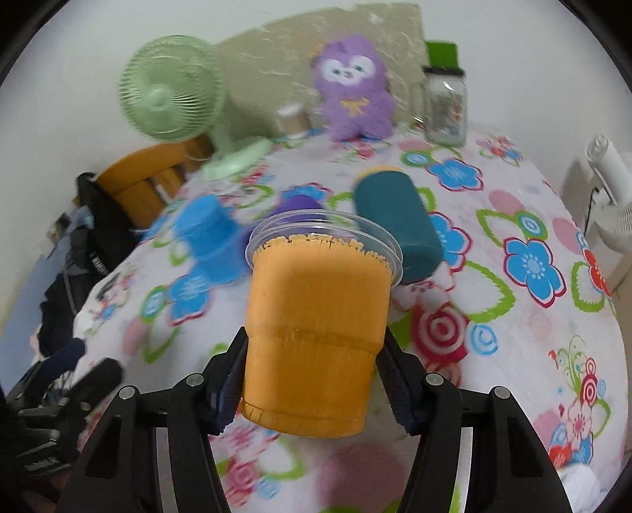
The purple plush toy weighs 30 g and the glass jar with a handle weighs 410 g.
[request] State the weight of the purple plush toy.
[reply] 30 g
[request] Compute the depth of the surface at (252, 176) in camera coordinates. Answer in a sentence.
[reply] The surface at (252, 176) sits about 40.4 centimeters away.
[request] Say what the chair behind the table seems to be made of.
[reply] The chair seems to be made of wood.
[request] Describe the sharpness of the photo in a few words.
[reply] Slightly soft and a bit grainy
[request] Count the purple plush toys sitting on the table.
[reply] There is one purple plush toy.
[request] depth of the teal cup located at (397, 225)
Tell me briefly.
[reply] Roughly 17.3 centimeters from the viewpoint.
[request] What's the distance from my viewpoint to the orange cup located at (316, 336)? Tell me briefly.
[reply] 7.9 centimeters, roughly.
